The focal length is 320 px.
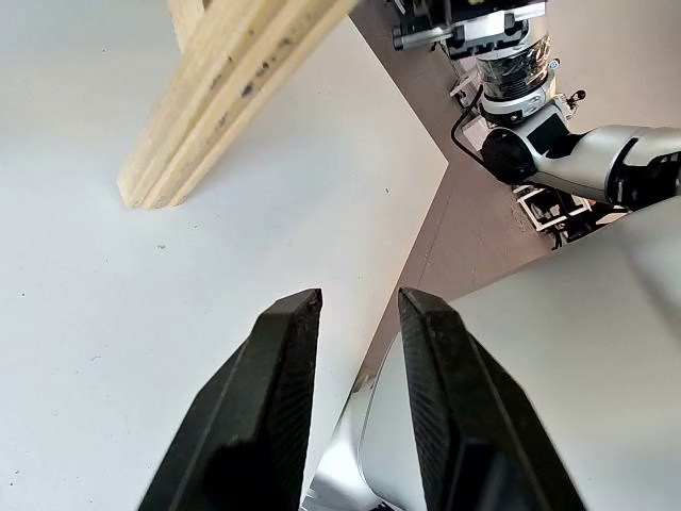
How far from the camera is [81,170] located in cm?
21.6

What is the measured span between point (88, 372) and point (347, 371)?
19.8 cm

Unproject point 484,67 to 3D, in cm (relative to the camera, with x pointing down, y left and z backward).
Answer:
(-20.1, -12.9, -31.1)

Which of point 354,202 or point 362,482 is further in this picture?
point 354,202

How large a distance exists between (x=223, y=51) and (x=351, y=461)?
0.955 ft

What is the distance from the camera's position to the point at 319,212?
1.204ft

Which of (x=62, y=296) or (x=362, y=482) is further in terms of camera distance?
(x=362, y=482)

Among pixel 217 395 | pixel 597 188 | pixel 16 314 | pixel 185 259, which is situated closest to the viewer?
pixel 217 395

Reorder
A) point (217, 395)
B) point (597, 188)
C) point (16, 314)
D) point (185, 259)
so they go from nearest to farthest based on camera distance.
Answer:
point (217, 395), point (16, 314), point (185, 259), point (597, 188)

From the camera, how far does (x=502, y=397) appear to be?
6.0 cm

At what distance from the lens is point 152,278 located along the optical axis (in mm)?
223

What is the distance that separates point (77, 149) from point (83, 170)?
0.056 ft

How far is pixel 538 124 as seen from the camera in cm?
34.2

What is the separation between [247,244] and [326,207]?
12.4 cm

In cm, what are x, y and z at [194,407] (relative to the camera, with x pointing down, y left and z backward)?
(2.5, 2.9, -6.1)

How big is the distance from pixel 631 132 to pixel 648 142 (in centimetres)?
2.0

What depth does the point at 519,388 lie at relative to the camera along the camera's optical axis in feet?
0.20

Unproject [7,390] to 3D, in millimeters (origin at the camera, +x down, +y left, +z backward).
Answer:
(58, 173, -160)

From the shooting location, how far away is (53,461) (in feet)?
0.53

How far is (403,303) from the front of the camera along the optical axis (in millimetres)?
91

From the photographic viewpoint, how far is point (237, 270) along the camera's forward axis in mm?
269

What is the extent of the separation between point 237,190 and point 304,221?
7.5cm
